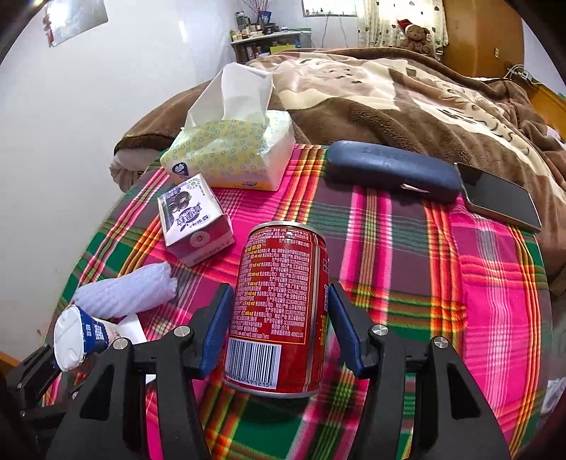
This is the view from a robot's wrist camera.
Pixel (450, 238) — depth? The camera is 6.0 inches from pixel (450, 238).
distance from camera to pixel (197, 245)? It's 6.4 inches away.
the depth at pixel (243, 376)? 3.2 inches from the camera.
